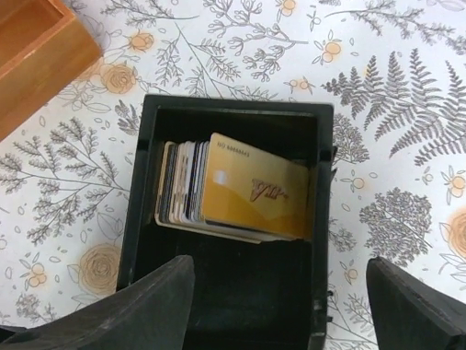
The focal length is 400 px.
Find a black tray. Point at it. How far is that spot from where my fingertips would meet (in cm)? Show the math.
Where the fingertips would meet: at (279, 265), depth: about 14.9 cm
Black tray: at (256, 320), depth: about 29.4 cm
Forward = object depth - fingertip depth = 29.4 - 14.9 = 14.5 cm
Right of the fingertips: about -1.7 cm
Down from the fingertips: about 5.8 cm
Total distance = sqrt(forward^2 + right^2 + down^2) = sqrt(14.5^2 + (-1.7)^2 + 5.8^2) = 15.7 cm
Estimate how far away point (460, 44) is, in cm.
34.4
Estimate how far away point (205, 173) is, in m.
0.251
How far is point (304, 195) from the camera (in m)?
0.289
